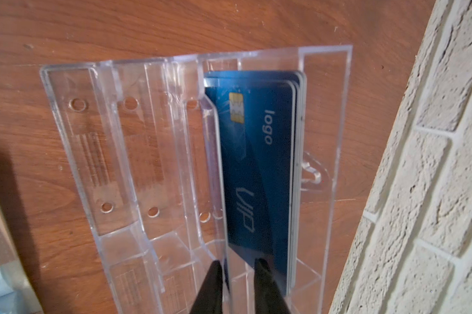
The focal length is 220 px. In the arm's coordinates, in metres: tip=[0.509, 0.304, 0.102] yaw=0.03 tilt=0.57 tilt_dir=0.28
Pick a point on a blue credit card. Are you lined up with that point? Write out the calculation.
Blue credit card: pixel (254, 105)
Where the gripper would land: (183, 189)
Error right in the image ≈ 0.007 m
Error up in the image ≈ 0.068 m
Image right, in the arm's axes = (cos(yaw), sin(yaw)) = (cos(0.03), sin(0.03)) = (1.000, 0.030)
Image up, in the arm's axes = (-sin(yaw), cos(yaw)) = (-0.030, 1.000)
Move = error right × image right + error up × image up = 0.007 × (1.000, 0.030) + 0.068 × (-0.030, 1.000) = (0.005, 0.068) m
Target = tip + move = (0.509, 0.304) + (0.005, 0.068) = (0.514, 0.372) m
Length of the move = √(0.005² + 0.068²) = 0.068 m
Lined up (within 0.02 m)? 0.068 ≥ 0.02, so no
